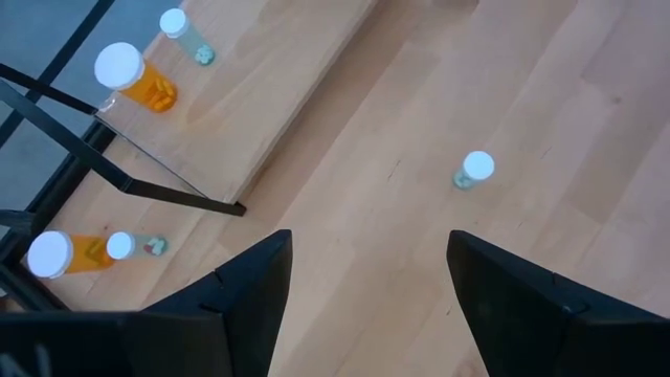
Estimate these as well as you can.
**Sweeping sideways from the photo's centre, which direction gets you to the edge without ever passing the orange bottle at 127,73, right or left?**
Right

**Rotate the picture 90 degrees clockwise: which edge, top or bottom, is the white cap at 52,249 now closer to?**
Top

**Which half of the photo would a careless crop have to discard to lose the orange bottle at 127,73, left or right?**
Left

